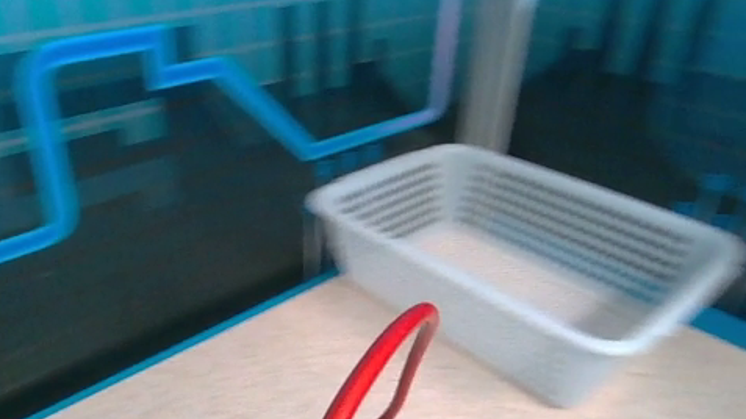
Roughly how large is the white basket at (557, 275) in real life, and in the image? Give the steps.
Real size ≈ 34.7 cm
Edges: (308, 198), (673, 330)
Apparent size = √((673 - 308)² + (330 - 198)²) = 388 px
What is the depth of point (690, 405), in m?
0.53
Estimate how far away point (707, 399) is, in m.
0.54
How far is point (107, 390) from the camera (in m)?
0.55
